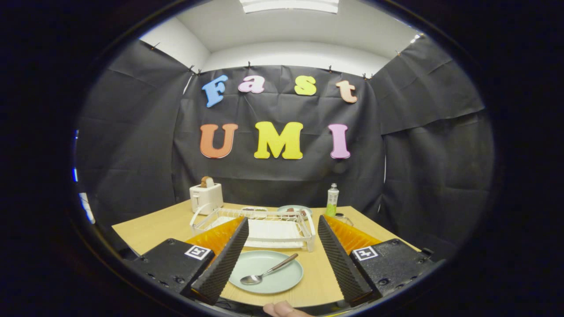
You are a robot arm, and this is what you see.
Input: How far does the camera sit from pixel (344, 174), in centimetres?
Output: 101 cm
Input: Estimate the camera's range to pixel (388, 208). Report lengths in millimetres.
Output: 848 mm
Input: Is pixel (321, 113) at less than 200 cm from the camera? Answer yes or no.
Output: Yes
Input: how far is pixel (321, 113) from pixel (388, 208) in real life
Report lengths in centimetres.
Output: 103 cm
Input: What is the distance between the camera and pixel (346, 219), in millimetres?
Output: 618 mm
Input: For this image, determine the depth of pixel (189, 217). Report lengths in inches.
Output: 21 in
